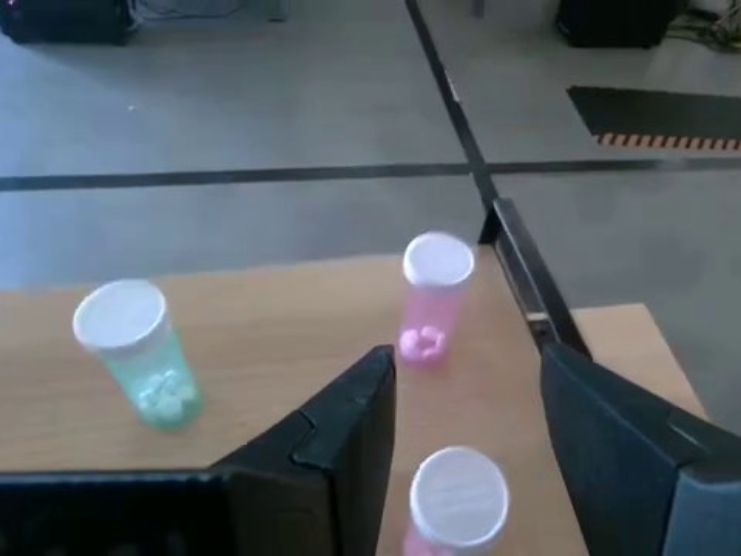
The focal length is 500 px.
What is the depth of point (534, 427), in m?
0.217
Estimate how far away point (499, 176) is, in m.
2.005
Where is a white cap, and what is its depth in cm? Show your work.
Location: (459, 491)
Endpoints: (414, 480), (505, 518)
Span in the image = sqrt((505 - 414)^2 + (518 - 480)^2) = 99 px
Actual span ≈ 2.6 cm
Depth = focal length * actual span / span in the image = 500 * 2.6 / 99 = 13.1 cm
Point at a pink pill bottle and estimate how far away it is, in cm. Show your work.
Location: (439, 257)
Endpoints: (407, 297), (463, 300)
Span in the image = sqrt((463 - 407)^2 + (300 - 297)^2) = 56 px
Actual span ≈ 2.2 cm
Depth = focal length * actual span / span in the image = 500 * 2.2 / 56 = 19.6 cm
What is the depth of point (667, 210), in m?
2.017
